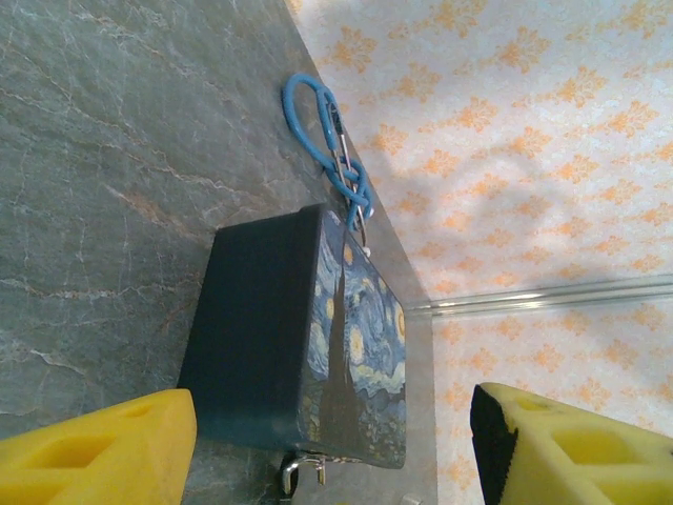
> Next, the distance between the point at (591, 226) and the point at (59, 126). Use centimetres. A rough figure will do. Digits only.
78
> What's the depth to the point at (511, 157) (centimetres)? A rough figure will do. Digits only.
61
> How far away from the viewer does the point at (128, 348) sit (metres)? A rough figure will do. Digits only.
0.19
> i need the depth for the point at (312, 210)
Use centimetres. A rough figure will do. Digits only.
23
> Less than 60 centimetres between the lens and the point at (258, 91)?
Yes
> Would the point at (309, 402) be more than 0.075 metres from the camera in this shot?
Yes
